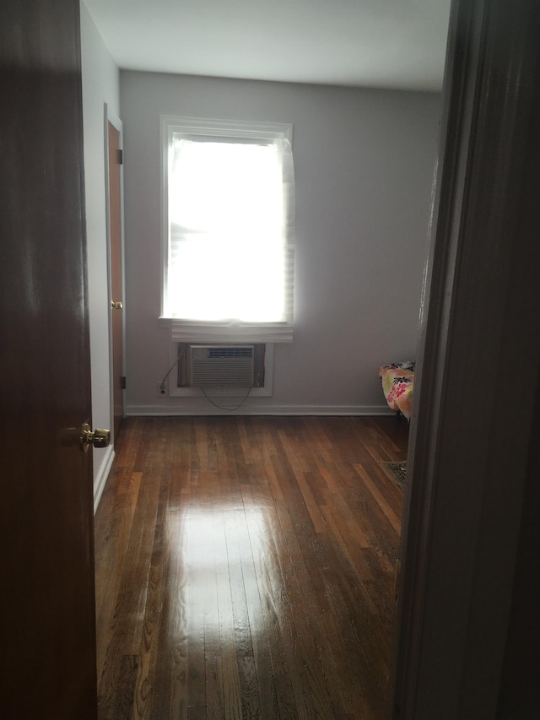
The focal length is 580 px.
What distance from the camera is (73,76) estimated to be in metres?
1.25

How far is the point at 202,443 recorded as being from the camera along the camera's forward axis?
3.93 m

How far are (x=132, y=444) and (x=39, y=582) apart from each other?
9.44ft

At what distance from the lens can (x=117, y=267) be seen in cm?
388

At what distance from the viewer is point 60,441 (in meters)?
1.15

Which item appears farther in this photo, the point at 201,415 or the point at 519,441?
the point at 201,415

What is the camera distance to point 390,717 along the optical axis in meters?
1.03

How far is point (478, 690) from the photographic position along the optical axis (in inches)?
36.2

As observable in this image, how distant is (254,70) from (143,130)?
869 millimetres

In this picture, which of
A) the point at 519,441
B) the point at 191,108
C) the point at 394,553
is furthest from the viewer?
the point at 191,108

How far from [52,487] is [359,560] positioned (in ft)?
5.84

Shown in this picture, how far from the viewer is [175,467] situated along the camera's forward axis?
138 inches

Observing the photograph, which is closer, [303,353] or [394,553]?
[394,553]

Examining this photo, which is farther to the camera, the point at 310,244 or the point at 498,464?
the point at 310,244

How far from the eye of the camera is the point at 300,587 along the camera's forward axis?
91.5 inches

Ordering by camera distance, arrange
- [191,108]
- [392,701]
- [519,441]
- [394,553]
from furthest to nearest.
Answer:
[191,108], [394,553], [392,701], [519,441]

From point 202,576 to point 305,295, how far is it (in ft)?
8.20

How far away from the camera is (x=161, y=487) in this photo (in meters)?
3.22

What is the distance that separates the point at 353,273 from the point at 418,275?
1.72 ft

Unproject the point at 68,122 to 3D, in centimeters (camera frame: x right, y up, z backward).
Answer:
(-42, 49, -120)

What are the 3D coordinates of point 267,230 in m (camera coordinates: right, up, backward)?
(-0.02, 0.95, -4.21)

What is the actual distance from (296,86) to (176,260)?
1.49 m

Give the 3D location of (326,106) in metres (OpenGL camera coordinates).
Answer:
(0.40, 1.82, -4.14)
